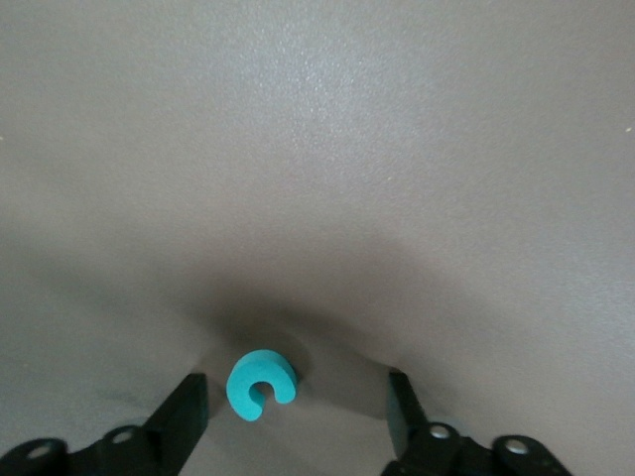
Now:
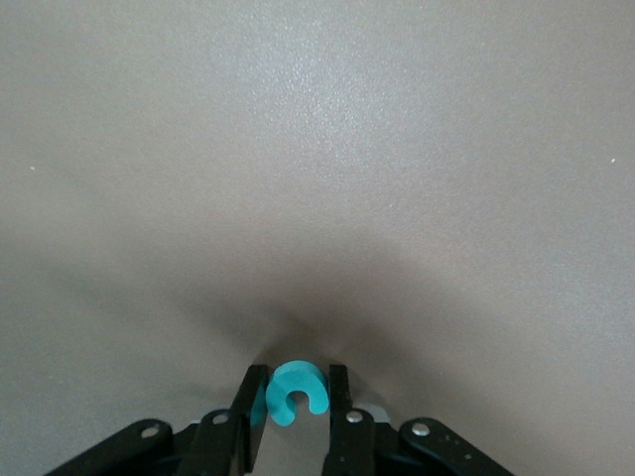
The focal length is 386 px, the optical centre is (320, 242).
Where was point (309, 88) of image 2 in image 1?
[301, 52]
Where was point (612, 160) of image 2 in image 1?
[628, 129]
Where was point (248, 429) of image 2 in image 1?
on the gripper
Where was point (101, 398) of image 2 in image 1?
[81, 387]
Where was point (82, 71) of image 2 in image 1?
[55, 32]
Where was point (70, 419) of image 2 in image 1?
[48, 410]
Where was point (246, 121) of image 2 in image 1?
[233, 87]
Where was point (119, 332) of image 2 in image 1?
[99, 316]
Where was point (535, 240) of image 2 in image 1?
[544, 216]
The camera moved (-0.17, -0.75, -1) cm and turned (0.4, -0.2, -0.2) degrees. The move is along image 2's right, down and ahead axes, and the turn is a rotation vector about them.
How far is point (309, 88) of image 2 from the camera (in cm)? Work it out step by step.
Same point in image 1: (301, 52)
Lens distortion: small
Corrected for the turn = (301, 52) rotated by (-0.4, 0.2, 0.2) degrees = (303, 55)
Parallax in y = 55 − 88 = -33 px
Pixels from centre = 55 − 242 = -187 px
Depth = (focal length × move down − pixels from centre × move ahead) / parallax = (386 × (-0.75) − (-187) × (-1)) / (-33) = (-289.5 − 187) / (-33) = -476.5 / (-33) = 14.4 cm
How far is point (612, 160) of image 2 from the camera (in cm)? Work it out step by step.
Same point in image 1: (628, 129)
Lens distortion: small
Corrected for the turn = (628, 129) rotated by (-0.4, 0.2, 0.2) degrees = (630, 133)
Parallax in y = 133 − 160 = -27 px
Pixels from centre = 133 − 242 = -109 px
Depth = (focal length × move down − pixels from centre × move ahead) / parallax = (386 × (-0.75) − (-109) × (-1)) / (-27) = (-289.5 − 109) / (-27) = -398.5 / (-27) = 14.8 cm
